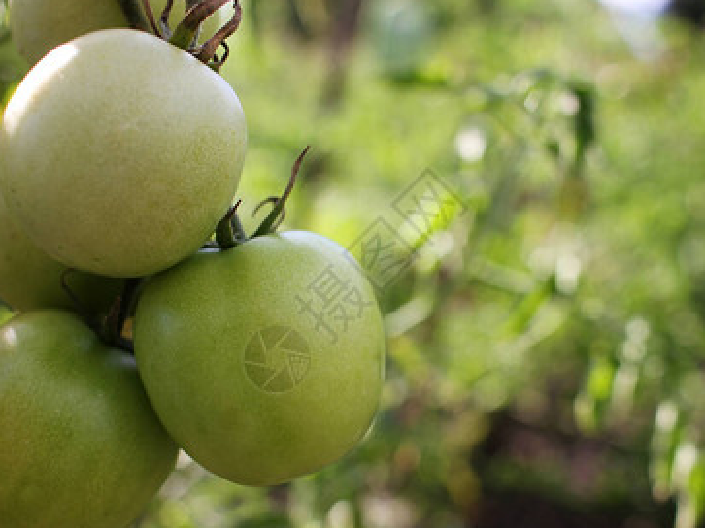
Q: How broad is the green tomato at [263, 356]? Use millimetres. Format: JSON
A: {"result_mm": 64}
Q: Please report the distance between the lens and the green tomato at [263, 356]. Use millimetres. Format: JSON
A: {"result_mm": 286}
